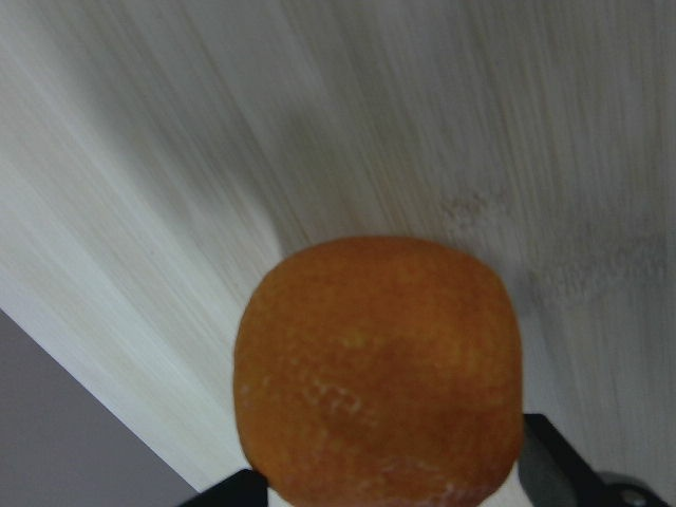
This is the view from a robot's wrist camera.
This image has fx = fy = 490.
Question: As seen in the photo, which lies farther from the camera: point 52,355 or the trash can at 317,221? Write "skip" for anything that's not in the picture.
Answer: skip

Question: At what distance from the camera does point 337,169 appear?
Answer: Roughly 13.6 cm.

Question: depth from camera for point 307,149
Answer: Roughly 13.3 cm.

